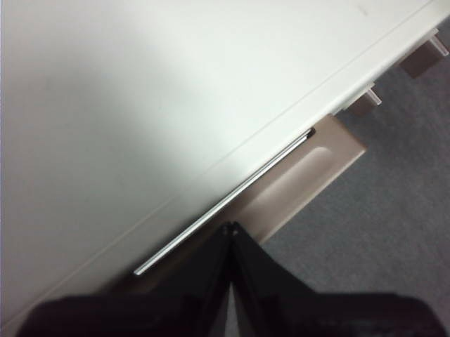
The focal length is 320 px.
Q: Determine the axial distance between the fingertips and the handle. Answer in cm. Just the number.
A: 3.6
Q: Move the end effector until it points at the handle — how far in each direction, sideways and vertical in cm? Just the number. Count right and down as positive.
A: [3.3, -1.4]
